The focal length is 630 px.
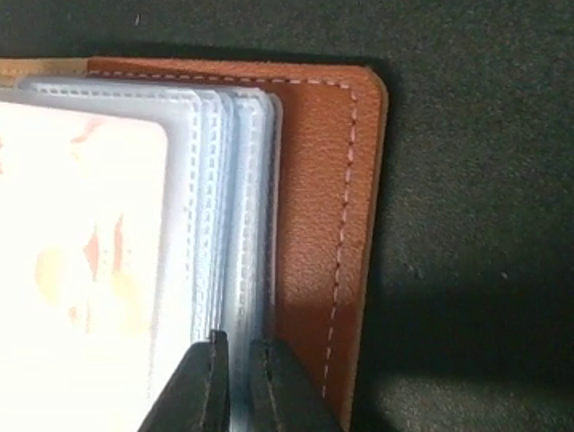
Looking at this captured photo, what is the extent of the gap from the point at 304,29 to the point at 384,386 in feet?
0.18

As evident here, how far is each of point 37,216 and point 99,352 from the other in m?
0.03

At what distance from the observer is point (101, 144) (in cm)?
10.0

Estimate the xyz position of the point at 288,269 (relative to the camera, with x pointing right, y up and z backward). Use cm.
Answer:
(0.0, -0.8, -9.8)

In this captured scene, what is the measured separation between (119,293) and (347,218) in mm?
39

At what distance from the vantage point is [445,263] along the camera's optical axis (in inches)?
3.48

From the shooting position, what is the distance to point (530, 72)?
82 mm

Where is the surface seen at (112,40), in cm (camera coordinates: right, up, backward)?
(-3.5, 3.6, -12.2)

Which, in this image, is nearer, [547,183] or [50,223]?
[547,183]

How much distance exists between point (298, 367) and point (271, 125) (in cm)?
3.5

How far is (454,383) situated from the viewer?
0.09 metres

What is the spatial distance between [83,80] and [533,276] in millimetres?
78

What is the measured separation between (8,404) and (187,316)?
4.5 cm

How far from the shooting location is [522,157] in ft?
0.27

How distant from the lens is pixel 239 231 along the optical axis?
96 mm

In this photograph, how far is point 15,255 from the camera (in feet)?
0.36

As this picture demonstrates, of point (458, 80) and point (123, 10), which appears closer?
point (458, 80)

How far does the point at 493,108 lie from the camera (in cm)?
8.4

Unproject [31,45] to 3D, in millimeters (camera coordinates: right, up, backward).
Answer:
(-59, 39, -137)

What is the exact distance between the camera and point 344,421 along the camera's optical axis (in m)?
0.10

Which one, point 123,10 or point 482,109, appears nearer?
point 482,109
